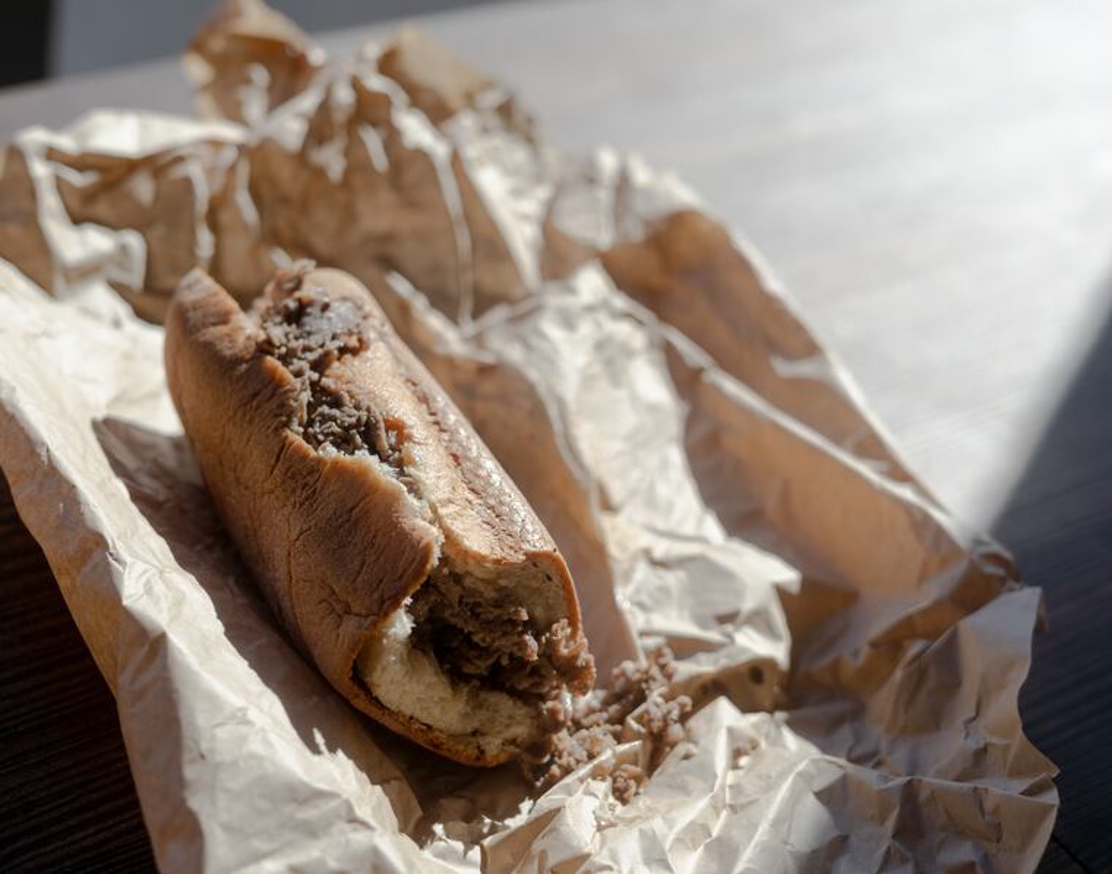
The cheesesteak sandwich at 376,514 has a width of seven centimetres.
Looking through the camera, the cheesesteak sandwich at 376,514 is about forty-five centimetres away.
